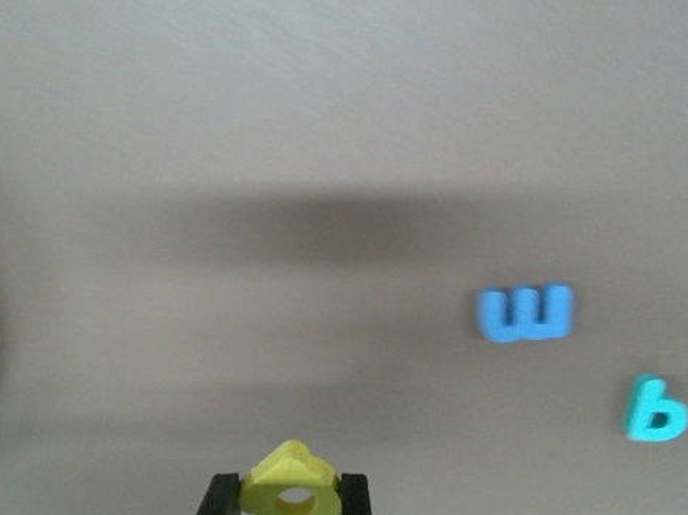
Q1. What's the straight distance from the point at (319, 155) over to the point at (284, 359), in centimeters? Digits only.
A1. 9.0

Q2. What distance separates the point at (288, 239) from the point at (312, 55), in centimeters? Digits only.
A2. 7.1

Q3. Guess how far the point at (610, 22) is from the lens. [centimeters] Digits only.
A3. 21.5

